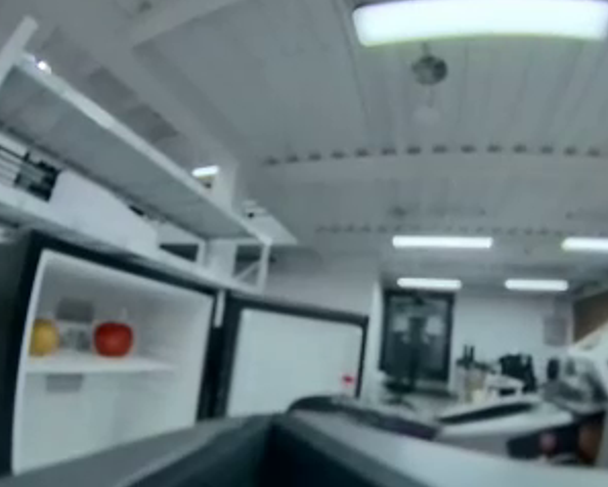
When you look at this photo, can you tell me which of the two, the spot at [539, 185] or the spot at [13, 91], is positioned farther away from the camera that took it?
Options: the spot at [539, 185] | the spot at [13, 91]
the spot at [539, 185]

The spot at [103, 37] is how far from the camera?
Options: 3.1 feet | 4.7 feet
4.7 feet

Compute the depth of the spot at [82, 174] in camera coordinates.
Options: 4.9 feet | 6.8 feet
4.9 feet

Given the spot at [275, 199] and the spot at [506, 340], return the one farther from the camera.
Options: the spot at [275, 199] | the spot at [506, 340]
the spot at [506, 340]

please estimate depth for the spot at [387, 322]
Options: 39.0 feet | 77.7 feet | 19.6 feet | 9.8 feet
19.6 feet

